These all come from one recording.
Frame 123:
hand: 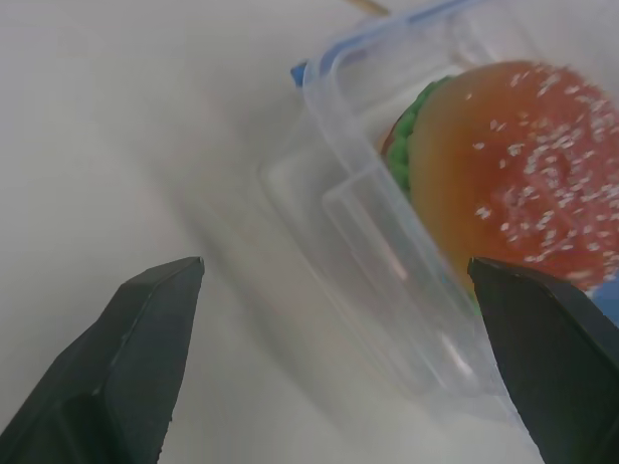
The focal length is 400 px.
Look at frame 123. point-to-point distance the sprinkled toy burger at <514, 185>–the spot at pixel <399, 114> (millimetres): 73
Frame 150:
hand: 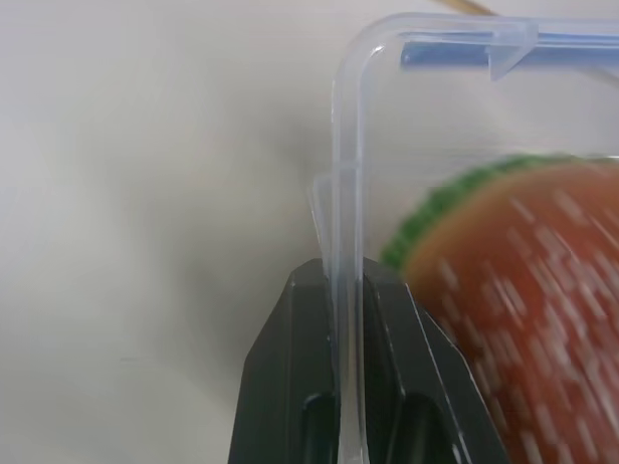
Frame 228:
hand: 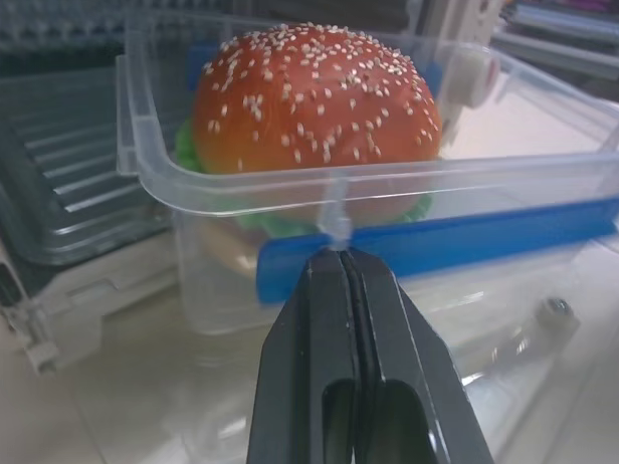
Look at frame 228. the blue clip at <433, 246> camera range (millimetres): 125
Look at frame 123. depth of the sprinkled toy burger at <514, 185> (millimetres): 125
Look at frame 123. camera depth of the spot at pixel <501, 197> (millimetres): 125
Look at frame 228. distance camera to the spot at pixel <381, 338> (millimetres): 64
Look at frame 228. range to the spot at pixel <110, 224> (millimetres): 164
